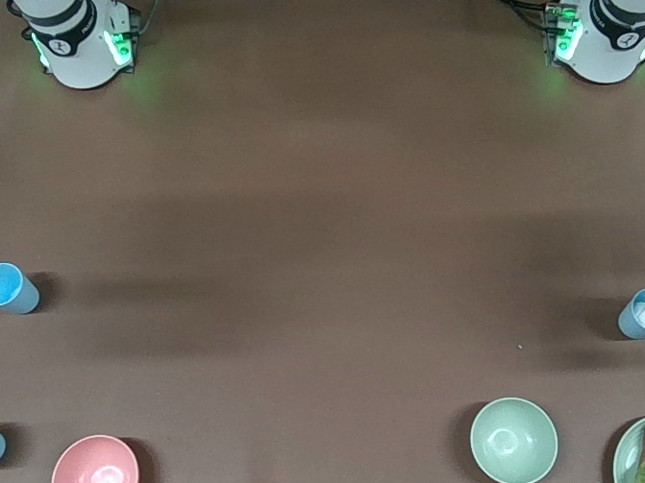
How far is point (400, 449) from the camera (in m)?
1.026
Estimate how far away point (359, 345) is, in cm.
108.1
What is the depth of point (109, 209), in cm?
119.0
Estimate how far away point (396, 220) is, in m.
1.165
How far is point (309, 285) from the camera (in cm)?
112.2
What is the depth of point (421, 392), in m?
1.053
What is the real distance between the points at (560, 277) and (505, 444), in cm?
30.8
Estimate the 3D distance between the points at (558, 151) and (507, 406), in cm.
51.2
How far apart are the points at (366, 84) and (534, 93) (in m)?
0.335
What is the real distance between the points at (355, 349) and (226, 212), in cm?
35.6
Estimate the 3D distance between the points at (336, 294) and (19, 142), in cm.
70.0
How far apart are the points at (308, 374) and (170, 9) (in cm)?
84.2
